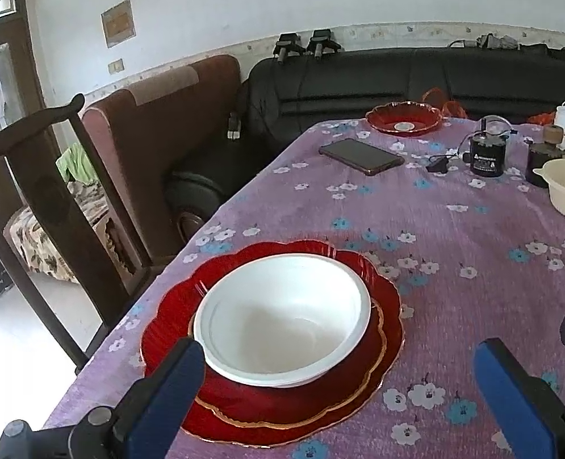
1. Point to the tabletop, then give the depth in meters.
x=455, y=222, 0.386 meters
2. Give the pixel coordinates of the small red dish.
x=404, y=118
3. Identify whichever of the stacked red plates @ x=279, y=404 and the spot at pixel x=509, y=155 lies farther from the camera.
spot at pixel x=509, y=155
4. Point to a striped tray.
Can't see any striped tray.
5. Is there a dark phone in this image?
Yes.
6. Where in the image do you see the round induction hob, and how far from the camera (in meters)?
Not visible.
